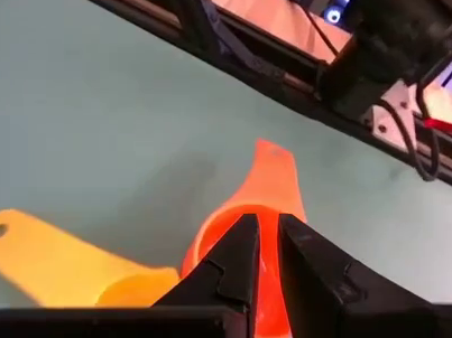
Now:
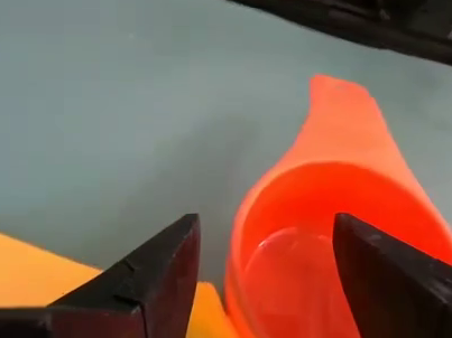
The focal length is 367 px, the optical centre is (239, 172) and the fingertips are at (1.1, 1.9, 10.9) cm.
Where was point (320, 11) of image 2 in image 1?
[273, 85]
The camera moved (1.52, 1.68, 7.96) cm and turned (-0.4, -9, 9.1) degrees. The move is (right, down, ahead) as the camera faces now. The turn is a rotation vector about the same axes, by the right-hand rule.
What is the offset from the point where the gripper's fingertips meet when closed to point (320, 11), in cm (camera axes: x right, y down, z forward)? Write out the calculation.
Same point in image 1: (273, 85)
Lens distortion: small
Corrected for the turn = (273, 85) rotated by (0.4, 9, -9.1) degrees = (317, 71)
Shift in y = 71 - 11 = 60 px
Pixels from centre = 71 - 172 = -101 px
Depth = (focal length * move down - pixels from centre * move ahead) / shift = (367 * 1.68 - (-101) * 7.96) / 60 = (616.56 - (-803.96)) / 60 = 1420.52 / 60 = 23.7 cm
Right of the camera = (x - centre x) * depth / focal length = (320 - 239) * 23.7 / 367 = 5.2 cm
Down from the camera = (y - centre y) * depth / focal length = (11 - 172) * 23.7 / 367 = -10.4 cm
Offset = (right, down, depth) - fingertips = (5.2, -10.4, 23.7) - (1.1, 1.9, 10.9) = (4.1, -12.3, 12.8) cm
Between the fingers? no
